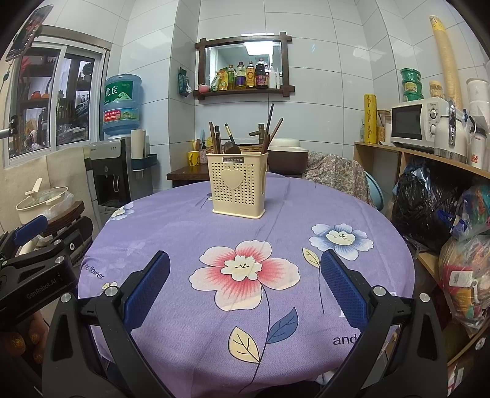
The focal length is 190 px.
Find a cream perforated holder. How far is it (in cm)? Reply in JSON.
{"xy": [237, 177], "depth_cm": 43.6}
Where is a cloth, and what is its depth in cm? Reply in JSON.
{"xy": [245, 315], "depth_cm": 19.4}
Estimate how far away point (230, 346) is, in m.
0.151
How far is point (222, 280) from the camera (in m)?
0.255
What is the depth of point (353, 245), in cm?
31.7
